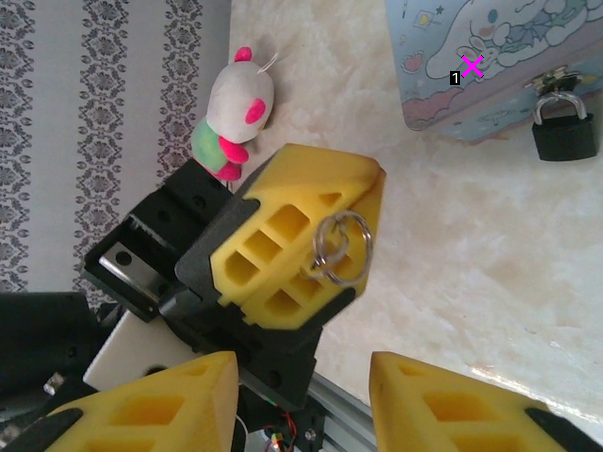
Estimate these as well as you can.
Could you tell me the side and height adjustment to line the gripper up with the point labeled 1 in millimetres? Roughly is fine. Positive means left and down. (-105, -65)
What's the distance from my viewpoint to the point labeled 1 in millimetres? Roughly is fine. 225
